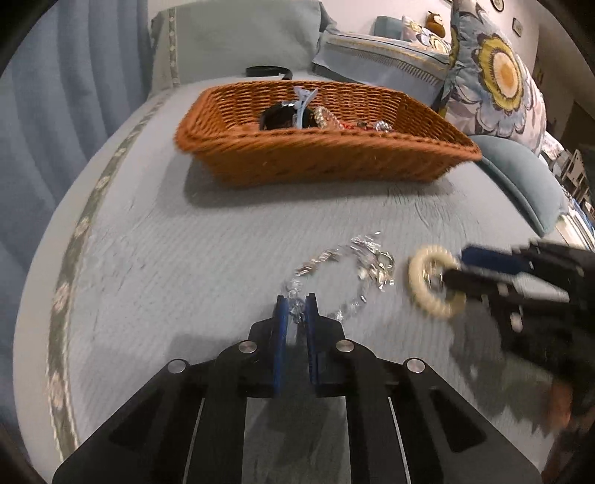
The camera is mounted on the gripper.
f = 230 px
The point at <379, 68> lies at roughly 501 mm from the camera.
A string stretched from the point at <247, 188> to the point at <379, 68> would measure 646 mm.
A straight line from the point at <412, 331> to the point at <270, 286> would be 92 mm long.
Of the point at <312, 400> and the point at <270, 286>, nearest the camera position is the point at <312, 400>.
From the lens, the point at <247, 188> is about 193 mm away.
